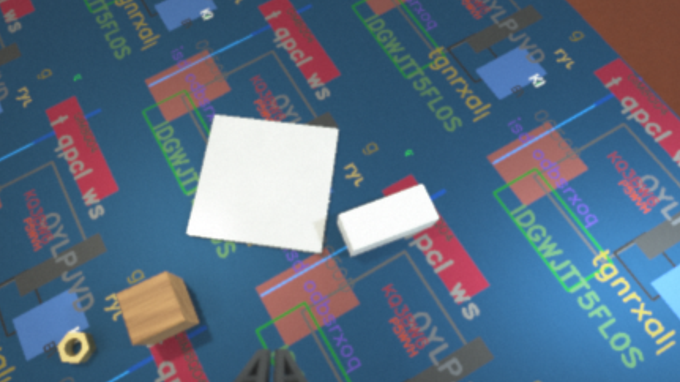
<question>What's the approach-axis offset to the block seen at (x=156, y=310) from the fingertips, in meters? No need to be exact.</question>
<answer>approx. 0.14m</answer>
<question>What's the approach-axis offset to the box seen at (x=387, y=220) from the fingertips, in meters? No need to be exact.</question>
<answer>approx. 0.17m</answer>
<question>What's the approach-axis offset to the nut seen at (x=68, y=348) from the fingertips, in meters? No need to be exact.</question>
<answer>approx. 0.16m</answer>
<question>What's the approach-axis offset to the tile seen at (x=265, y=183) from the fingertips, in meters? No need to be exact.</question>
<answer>approx. 0.20m</answer>
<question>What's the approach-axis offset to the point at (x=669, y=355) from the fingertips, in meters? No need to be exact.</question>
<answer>approx. 0.13m</answer>
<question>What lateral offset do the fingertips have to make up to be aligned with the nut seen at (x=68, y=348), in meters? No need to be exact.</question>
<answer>0.15m left</answer>
